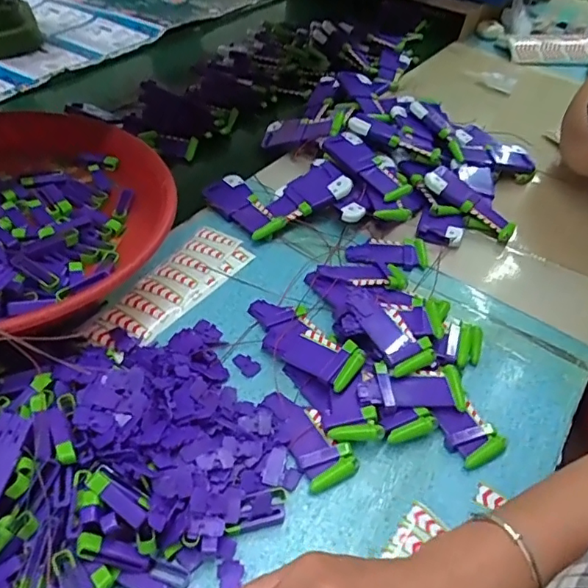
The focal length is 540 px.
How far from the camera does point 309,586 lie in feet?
0.86

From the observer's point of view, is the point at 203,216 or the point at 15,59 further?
the point at 15,59

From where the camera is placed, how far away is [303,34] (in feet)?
3.10

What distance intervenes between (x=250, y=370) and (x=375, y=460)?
13.2cm

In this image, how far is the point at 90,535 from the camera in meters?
0.34

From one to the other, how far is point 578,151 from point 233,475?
0.59 metres

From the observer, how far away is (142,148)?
559 mm

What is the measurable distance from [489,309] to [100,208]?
39.9 centimetres

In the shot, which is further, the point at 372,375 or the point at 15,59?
the point at 15,59

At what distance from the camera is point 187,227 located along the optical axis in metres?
0.62

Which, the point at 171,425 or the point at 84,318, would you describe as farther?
the point at 84,318

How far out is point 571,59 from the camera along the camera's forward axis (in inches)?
42.05

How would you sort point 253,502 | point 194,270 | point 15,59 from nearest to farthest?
point 253,502 → point 194,270 → point 15,59

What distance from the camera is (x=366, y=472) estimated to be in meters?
0.42

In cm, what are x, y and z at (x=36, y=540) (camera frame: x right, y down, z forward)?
(-16.2, 15.5, 34.0)

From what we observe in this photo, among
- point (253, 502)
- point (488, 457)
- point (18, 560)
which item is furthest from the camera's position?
point (488, 457)

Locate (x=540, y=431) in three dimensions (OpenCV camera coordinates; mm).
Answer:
(210, 117, 460)

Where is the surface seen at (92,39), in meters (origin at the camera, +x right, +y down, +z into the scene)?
(-0.364, -0.460, 0.976)

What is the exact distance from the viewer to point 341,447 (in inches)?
16.71

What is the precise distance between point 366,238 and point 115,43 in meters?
0.67

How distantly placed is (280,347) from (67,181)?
26.7cm

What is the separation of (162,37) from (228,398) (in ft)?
2.64

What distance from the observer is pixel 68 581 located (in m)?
0.33
